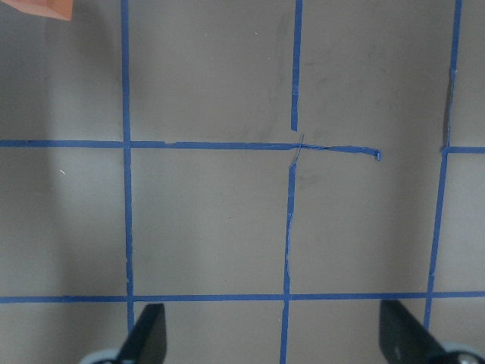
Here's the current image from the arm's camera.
[INFO] Fingers up or down in cam image for the orange block: up
[INFO] the orange block along-axis distance ahead of gripper: 29cm
[INFO] the orange block side relative to gripper (left/right): left
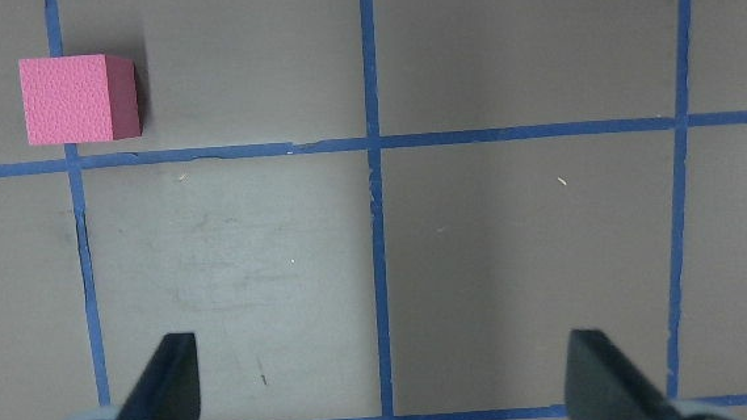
[INFO] Fingers up or down in cam image for the pinkish-red block: up
[INFO] the pinkish-red block along-axis distance ahead of gripper: 27cm
[INFO] the pinkish-red block side relative to gripper (left/right): left
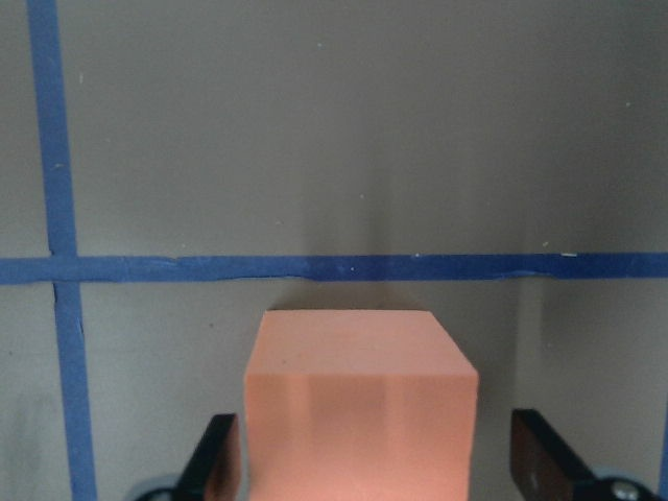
[INFO] Fingers up or down in cam image for the orange block: up
